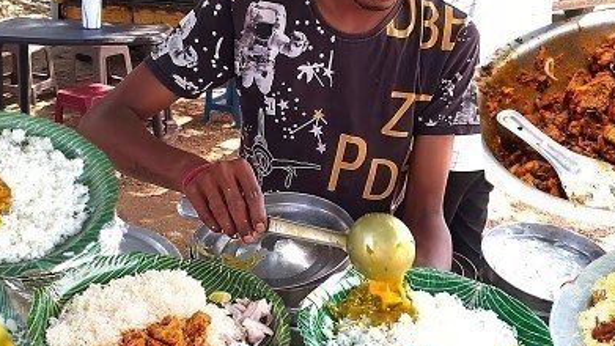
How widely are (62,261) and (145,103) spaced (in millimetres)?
628

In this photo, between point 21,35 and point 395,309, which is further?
point 21,35

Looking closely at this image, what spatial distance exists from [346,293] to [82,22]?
546 cm

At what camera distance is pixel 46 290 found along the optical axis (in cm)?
133

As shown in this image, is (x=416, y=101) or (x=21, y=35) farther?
(x=21, y=35)

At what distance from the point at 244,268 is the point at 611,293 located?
0.65 meters

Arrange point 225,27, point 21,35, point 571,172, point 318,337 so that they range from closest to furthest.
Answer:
1. point 318,337
2. point 571,172
3. point 225,27
4. point 21,35

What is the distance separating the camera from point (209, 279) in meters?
1.43

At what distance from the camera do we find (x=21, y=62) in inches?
242

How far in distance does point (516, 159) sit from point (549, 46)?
15.0 inches

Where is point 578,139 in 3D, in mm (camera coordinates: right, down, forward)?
(570, -71, 1691)

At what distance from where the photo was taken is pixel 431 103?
1.88m

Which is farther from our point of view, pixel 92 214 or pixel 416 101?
pixel 416 101

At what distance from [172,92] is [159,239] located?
1.14 feet

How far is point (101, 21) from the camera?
270 inches

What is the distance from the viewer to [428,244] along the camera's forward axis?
1.84m

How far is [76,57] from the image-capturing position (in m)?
8.84

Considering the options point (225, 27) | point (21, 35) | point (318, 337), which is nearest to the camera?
point (318, 337)

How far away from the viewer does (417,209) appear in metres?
1.91

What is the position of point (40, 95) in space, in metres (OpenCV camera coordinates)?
(-2.49, -0.73, 7.53)

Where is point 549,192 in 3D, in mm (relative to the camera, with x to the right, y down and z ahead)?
(454, 37, 1510)

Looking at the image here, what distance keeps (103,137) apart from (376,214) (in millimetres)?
756

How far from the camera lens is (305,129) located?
1.87 m
